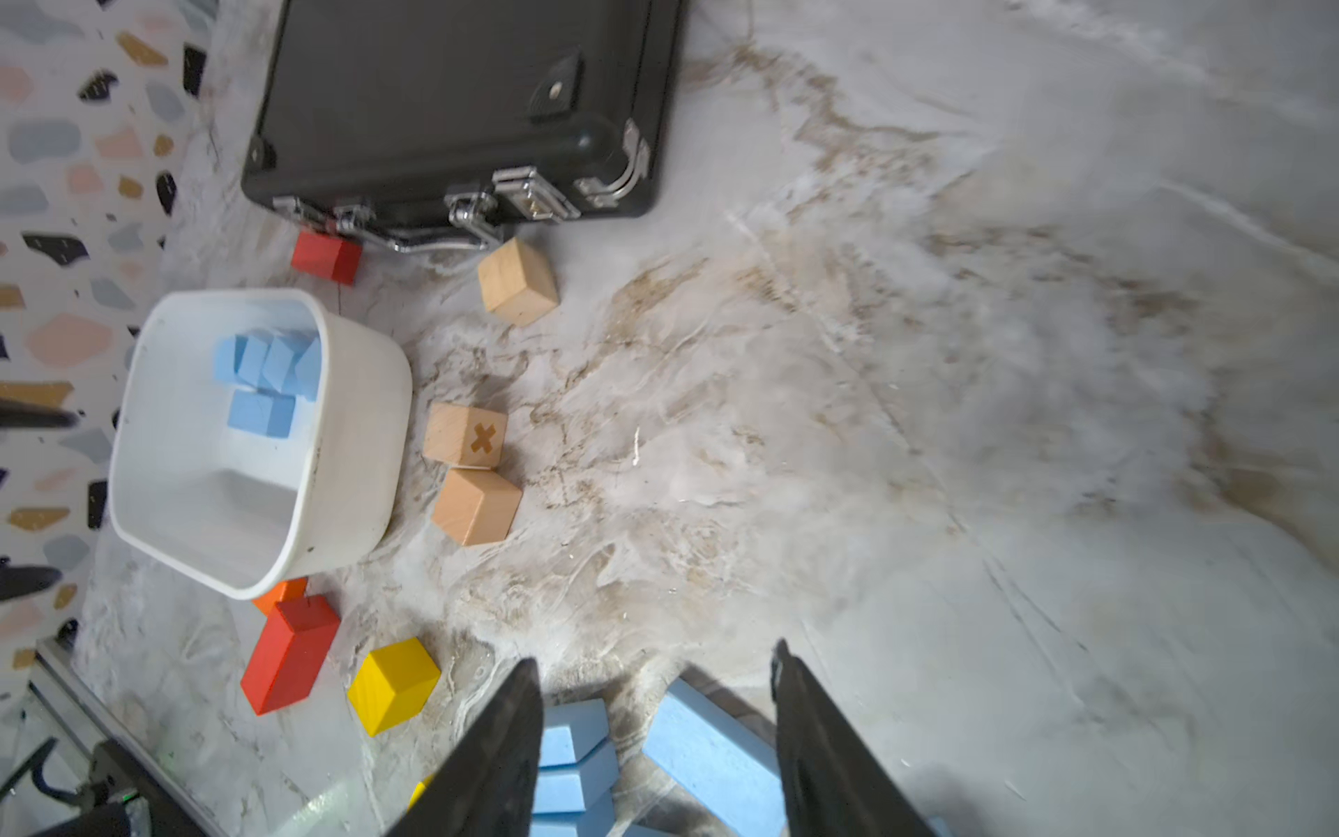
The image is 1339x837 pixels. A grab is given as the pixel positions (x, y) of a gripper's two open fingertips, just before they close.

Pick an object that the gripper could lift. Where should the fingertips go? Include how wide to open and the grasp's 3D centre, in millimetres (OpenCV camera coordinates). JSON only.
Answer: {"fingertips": [[384, 636], [439, 718]], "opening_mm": 61, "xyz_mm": [-145, 142, 274]}

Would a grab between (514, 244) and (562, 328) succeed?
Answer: No

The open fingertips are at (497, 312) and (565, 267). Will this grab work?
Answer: Yes

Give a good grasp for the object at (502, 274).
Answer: [[486, 322], [579, 264]]

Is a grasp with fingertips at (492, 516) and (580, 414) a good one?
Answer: No

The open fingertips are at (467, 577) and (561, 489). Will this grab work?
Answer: No

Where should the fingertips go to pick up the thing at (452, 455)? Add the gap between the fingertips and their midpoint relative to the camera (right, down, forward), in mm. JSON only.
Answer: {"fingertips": [[441, 534], [526, 442]], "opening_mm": 78, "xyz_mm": [-101, 40, 269]}

